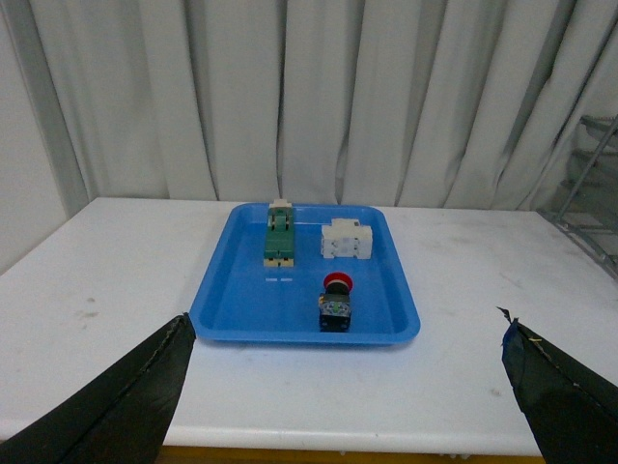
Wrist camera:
### Please compute the straight-line distance between the surface at x=108, y=304 and the surface at x=147, y=47. Report lengths in cm.
Roughly 38.4 cm

### The surface at x=354, y=439 is how far from the camera, in cm?
Roughly 34.9 cm

### Estimate how far the surface at x=227, y=201 lies from the surface at x=454, y=262 in the physical scene. Report lengths in cm.
Roughly 42.8 cm

### Work out how far the surface at x=147, y=47 is from the camera's viewpoint. Report lengths in cm.
Roughly 58.2 cm

